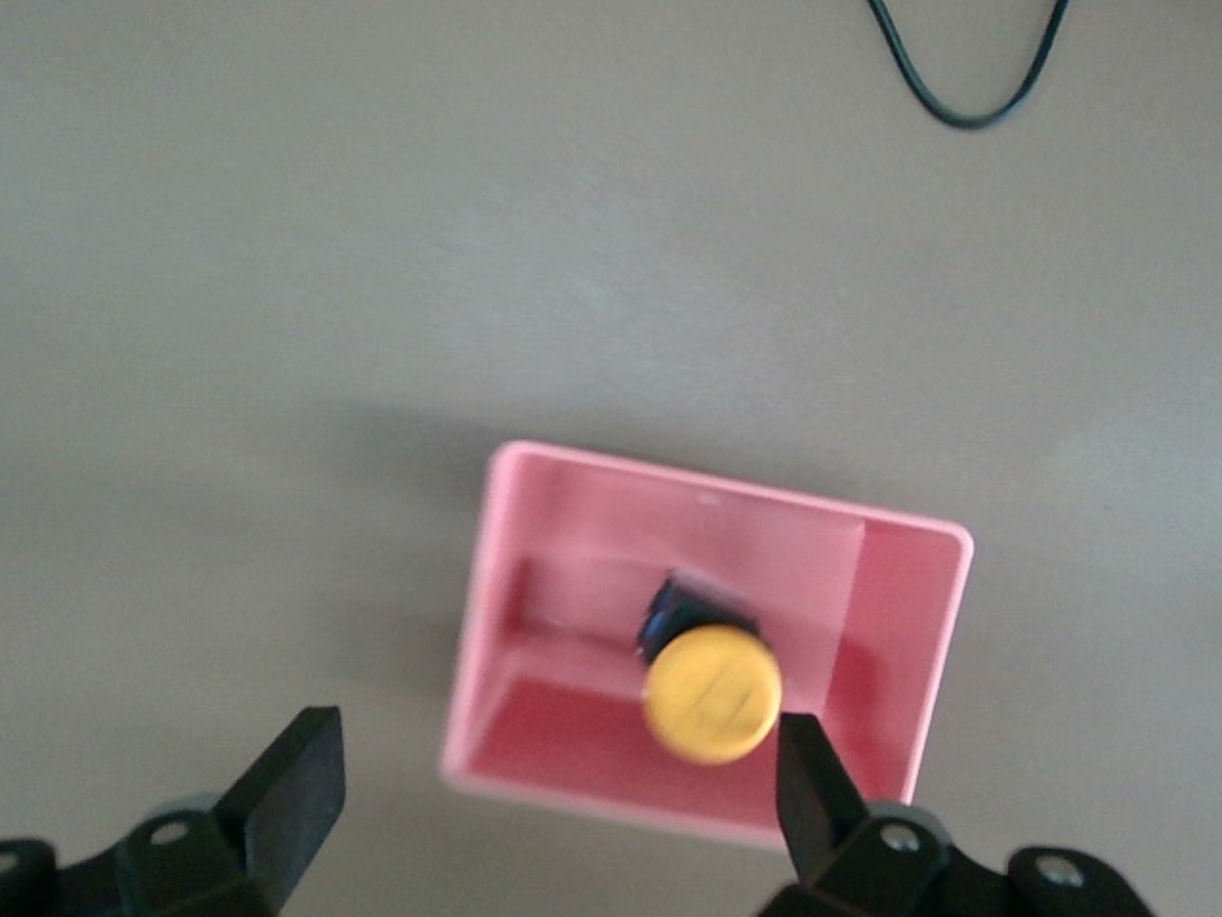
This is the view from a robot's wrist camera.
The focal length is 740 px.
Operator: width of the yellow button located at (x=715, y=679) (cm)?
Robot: 4cm.
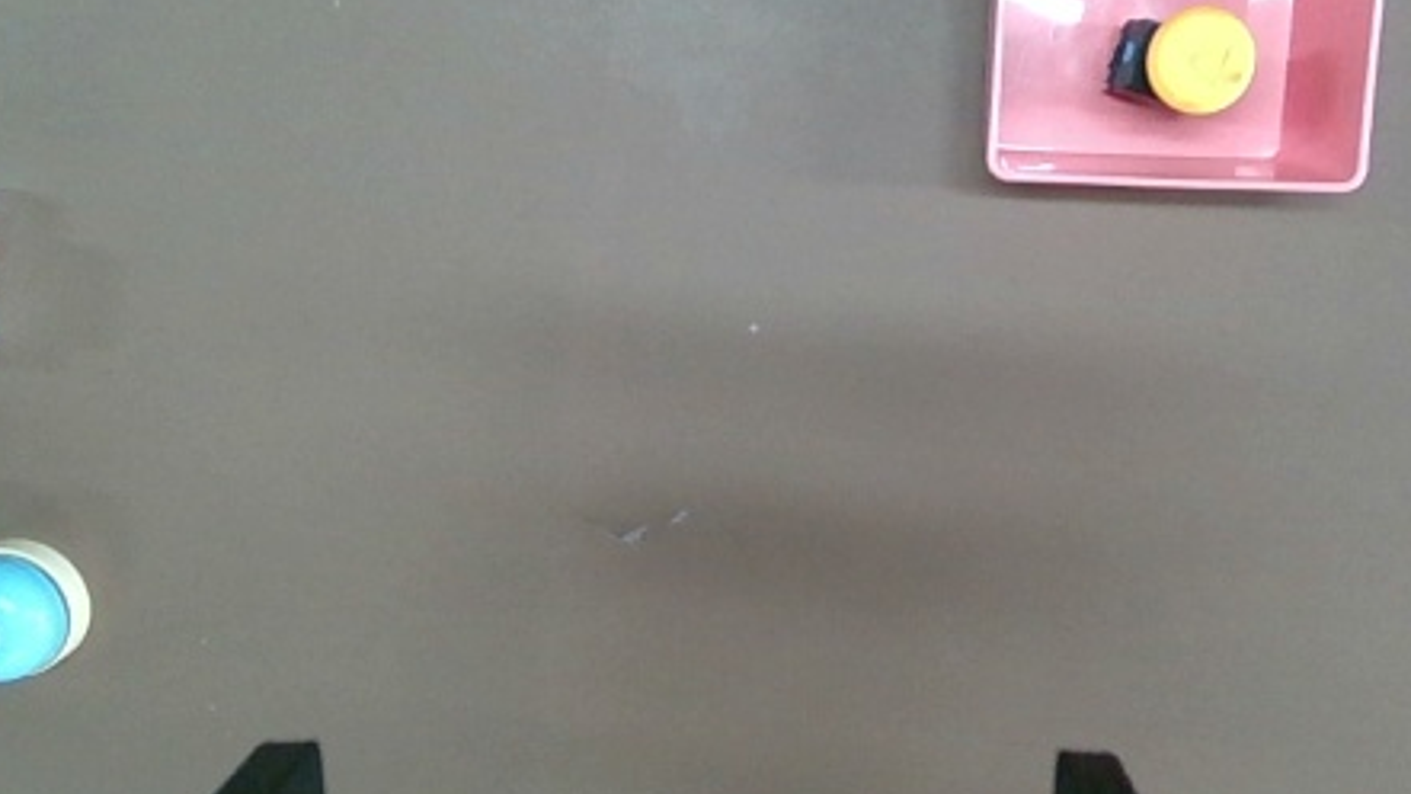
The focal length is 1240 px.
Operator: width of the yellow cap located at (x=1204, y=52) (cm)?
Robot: 4cm.
